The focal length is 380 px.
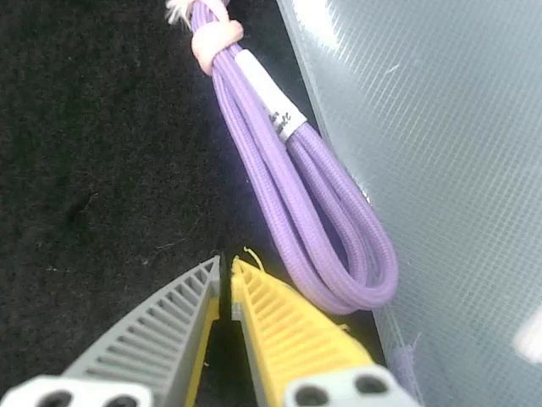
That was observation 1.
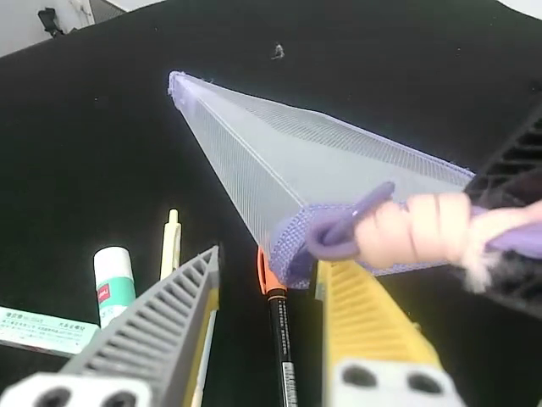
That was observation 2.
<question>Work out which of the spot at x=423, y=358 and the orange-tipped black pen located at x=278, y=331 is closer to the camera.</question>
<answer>the spot at x=423, y=358</answer>
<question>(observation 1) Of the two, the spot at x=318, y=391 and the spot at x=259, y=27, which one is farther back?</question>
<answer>the spot at x=259, y=27</answer>
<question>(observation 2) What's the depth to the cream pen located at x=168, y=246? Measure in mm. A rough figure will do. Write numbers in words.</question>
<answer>two hundred sixty millimetres</answer>
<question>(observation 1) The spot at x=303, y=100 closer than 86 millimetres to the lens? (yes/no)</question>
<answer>no</answer>
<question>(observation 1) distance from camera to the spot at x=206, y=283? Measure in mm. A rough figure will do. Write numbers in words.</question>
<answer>one hundred seventeen millimetres</answer>
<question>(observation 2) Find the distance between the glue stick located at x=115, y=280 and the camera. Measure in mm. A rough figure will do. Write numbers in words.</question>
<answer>two hundred twenty-six millimetres</answer>
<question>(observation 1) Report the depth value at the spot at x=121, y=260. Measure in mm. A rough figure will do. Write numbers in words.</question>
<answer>one hundred thirty-three millimetres</answer>
